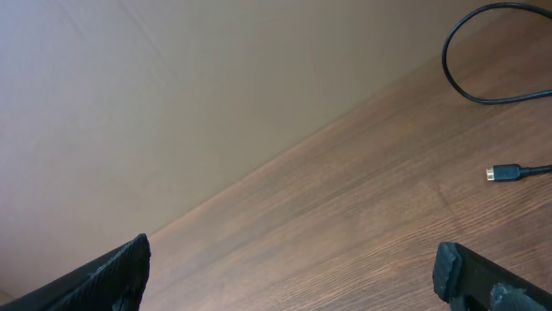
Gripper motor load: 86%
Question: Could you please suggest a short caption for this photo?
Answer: Robot gripper above a tabletop

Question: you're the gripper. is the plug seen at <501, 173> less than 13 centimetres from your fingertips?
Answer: No

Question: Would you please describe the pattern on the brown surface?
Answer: It has a streaky wood-grain pattern.

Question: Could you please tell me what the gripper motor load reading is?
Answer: The gripper motor load is 86%.

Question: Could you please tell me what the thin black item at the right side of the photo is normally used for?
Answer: It is a cable, normally used to carry power or data between devices.

